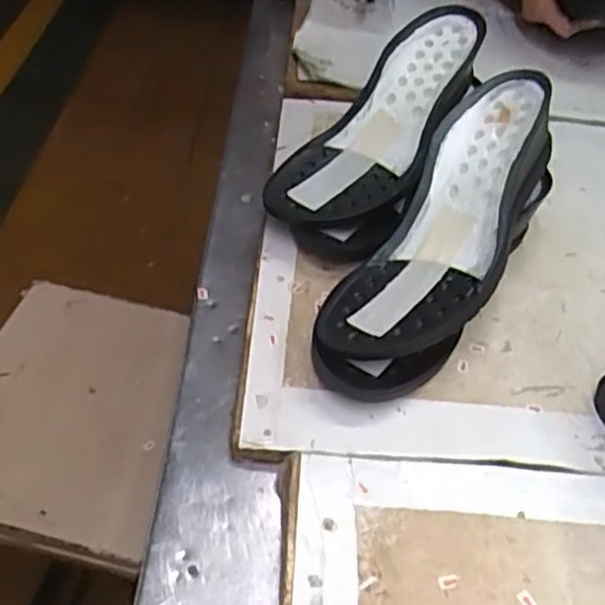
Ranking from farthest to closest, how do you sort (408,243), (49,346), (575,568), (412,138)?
(49,346)
(412,138)
(408,243)
(575,568)

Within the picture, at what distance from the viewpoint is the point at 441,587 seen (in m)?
0.385

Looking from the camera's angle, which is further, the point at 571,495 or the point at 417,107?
the point at 417,107

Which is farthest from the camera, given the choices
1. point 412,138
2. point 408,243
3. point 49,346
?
point 49,346

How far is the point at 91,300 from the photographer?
856 millimetres

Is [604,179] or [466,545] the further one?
[604,179]

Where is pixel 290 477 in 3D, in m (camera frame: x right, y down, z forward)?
(-0.007, 0.103, 0.428)

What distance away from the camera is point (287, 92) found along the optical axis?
73.9 cm

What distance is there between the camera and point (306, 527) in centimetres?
40.2

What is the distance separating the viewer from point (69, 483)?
69.2 cm

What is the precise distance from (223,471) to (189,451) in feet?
0.088

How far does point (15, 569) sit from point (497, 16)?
1.070 m

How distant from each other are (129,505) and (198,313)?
0.766ft

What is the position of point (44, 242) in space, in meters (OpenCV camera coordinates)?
(-0.626, -0.145, 1.759)

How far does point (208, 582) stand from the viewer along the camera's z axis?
40.2 centimetres

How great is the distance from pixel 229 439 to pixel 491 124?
29.8 centimetres

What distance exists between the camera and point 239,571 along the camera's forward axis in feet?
1.338

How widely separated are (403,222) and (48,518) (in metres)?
0.421

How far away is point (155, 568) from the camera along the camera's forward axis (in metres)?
0.404

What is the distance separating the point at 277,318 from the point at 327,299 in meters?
0.038

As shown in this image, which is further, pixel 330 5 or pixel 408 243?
pixel 330 5

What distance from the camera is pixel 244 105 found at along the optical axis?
75.7cm

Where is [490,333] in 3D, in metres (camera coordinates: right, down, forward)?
(0.137, 0.023, 0.527)
